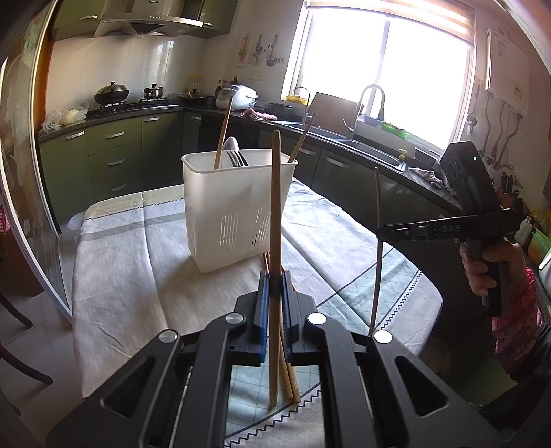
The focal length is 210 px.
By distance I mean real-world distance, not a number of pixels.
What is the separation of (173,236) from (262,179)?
0.198 meters

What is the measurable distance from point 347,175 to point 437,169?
646 mm

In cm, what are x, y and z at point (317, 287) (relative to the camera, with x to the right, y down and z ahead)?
(6.6, 9.4, 31.1)

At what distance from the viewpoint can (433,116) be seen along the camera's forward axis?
3.382 feet

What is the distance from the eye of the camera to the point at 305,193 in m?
0.577

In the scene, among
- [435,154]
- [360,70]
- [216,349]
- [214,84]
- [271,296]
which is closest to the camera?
[216,349]

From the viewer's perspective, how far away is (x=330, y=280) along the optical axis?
0.328 m

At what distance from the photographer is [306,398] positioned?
6.69 inches

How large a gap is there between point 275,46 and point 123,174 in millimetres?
1682

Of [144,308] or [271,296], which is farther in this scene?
[144,308]

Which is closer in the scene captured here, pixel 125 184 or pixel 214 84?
pixel 125 184

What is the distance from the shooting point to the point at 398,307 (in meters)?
0.295

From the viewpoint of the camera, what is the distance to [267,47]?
55.18 inches

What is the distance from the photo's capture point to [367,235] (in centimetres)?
46.4

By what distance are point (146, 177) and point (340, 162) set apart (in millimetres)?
1548

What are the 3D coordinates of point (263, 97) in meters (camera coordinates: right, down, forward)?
(-0.094, -1.140, 1.638)

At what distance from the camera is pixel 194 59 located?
1.690 m

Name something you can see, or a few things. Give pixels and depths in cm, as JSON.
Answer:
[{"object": "white slotted plastic utensil holder", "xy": [238, 210], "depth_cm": 25.8}]
